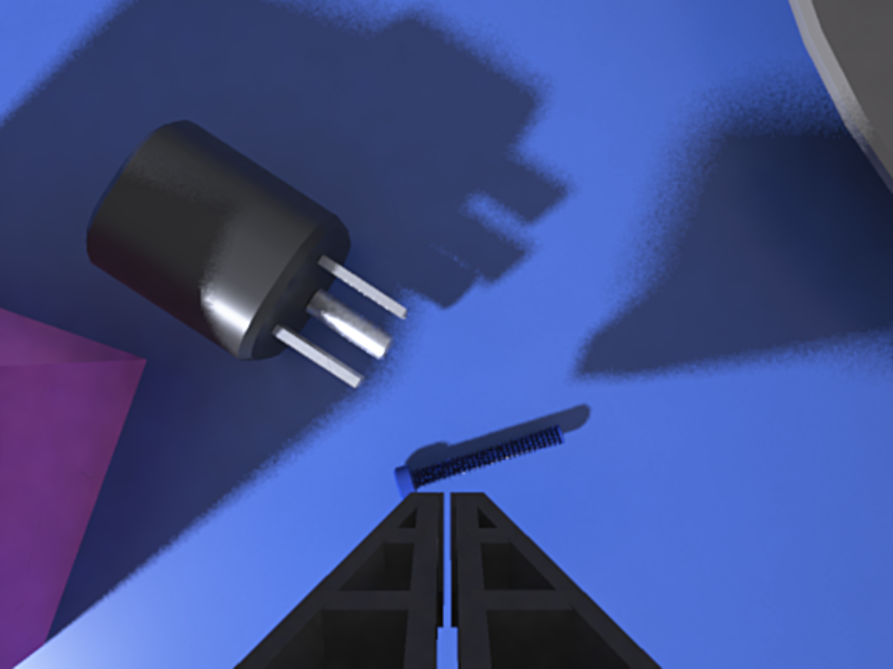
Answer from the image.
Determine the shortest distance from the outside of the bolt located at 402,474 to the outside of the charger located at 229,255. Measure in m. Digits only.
0.021
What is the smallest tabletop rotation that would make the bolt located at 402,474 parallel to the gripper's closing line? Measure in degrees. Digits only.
17
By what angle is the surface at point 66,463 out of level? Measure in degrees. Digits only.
90
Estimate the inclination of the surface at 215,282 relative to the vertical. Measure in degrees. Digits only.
81
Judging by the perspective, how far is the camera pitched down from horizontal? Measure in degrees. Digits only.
89
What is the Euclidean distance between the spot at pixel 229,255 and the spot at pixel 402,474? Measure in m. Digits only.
0.051
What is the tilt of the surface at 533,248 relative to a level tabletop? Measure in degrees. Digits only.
0
